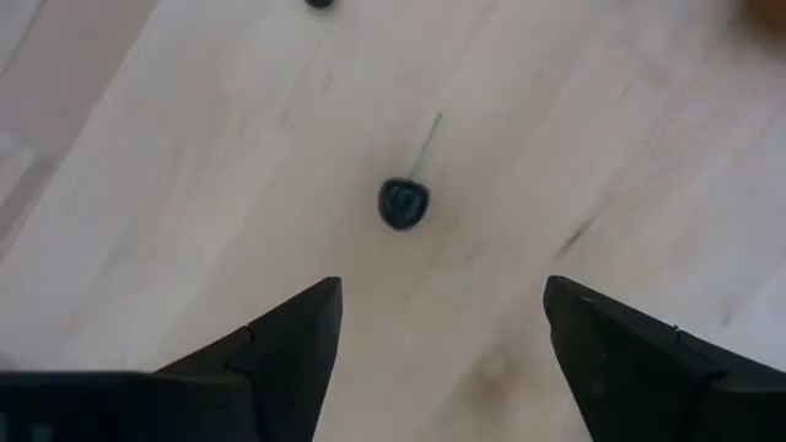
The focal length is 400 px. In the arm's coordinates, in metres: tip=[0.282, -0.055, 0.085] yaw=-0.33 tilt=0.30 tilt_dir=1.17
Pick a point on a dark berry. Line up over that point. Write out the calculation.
Dark berry: pixel (404, 203)
Spot straight below the gripper: (413, 255)
Offset right in the picture ~ -0.005 m
Offset up in the picture ~ 0.026 m
Picture right, in the arm's axes = (cos(yaw), sin(yaw)) = (cos(-0.33), sin(-0.33)) = (0.946, -0.324)
Picture up, in the arm's axes = (-sin(yaw), cos(yaw)) = (0.324, 0.946)
Move = offset right * picture right + offset up * picture up = -0.005 * (0.946, -0.324) + 0.026 * (0.324, 0.946) = (0.004, 0.026) m
Target = tip + move = (0.282, -0.055) + (0.004, 0.026) = (0.286, -0.029) m
Distance to move = sqrt(0.004**2 + 0.026**2) = 0.026 m
Lined up before moving (within 0.02 m)? 0.026 >= 0.02, so no
